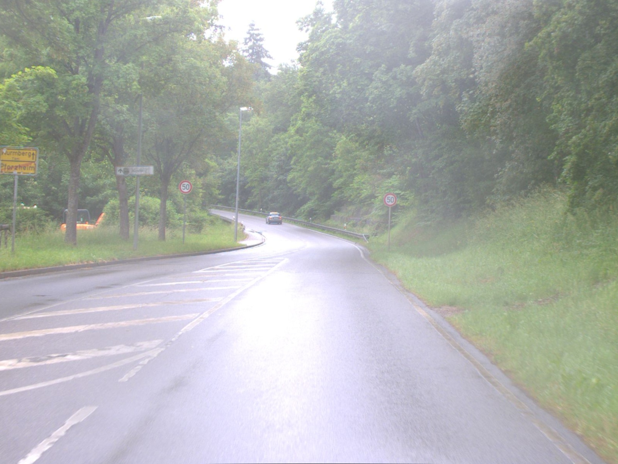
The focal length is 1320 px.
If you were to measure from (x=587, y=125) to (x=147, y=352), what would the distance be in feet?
63.8

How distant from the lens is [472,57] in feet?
142

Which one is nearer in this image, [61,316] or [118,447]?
[118,447]

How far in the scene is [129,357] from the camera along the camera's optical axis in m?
13.3

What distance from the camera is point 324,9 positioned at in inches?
2384

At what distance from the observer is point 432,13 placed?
55397mm

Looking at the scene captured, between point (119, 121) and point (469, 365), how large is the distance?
130 feet

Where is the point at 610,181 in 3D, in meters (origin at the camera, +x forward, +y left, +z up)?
(25.83, -5.89, 0.98)

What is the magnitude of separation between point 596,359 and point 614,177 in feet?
43.4

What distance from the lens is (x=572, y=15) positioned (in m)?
27.9

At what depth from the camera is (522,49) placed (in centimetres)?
3502

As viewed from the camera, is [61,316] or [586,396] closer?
[586,396]

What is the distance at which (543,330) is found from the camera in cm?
1657

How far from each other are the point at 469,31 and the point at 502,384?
31.8 m

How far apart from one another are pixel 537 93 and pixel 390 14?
2924 centimetres

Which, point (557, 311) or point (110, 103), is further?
point (110, 103)

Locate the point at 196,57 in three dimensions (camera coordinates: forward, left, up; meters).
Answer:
(53.87, 4.57, 7.06)

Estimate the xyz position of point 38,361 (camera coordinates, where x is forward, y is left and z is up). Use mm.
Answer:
(13064, 2666, -1268)

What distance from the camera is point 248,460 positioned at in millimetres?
7964

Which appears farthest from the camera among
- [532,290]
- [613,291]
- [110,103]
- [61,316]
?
[110,103]

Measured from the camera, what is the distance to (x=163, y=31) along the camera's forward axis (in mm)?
44316

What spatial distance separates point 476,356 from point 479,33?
80.4ft

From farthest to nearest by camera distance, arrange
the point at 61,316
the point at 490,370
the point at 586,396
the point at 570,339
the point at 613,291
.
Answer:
1. the point at 613,291
2. the point at 61,316
3. the point at 570,339
4. the point at 490,370
5. the point at 586,396
